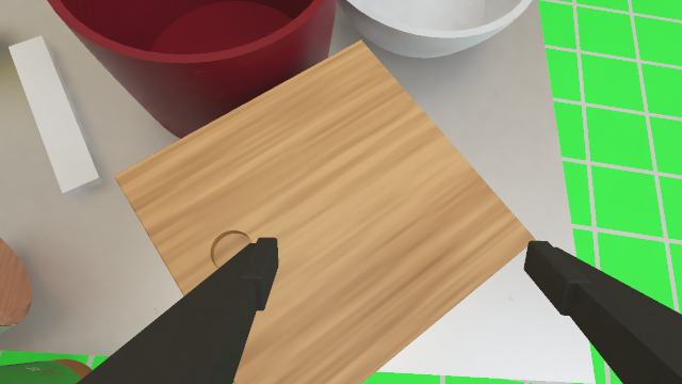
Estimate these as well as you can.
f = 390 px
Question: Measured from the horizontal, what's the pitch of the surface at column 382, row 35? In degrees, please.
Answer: 67

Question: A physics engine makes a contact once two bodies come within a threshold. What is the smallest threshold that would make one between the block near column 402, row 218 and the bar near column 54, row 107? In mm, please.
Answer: 53

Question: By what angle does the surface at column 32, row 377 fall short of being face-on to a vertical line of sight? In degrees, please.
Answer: 90

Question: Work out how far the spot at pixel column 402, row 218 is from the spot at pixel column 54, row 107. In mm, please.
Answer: 222

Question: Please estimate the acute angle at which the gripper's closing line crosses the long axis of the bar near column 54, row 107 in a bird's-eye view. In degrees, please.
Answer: 60

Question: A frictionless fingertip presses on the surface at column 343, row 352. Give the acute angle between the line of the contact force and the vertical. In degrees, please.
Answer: 0

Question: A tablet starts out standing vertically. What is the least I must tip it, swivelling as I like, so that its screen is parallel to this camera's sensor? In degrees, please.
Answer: 70

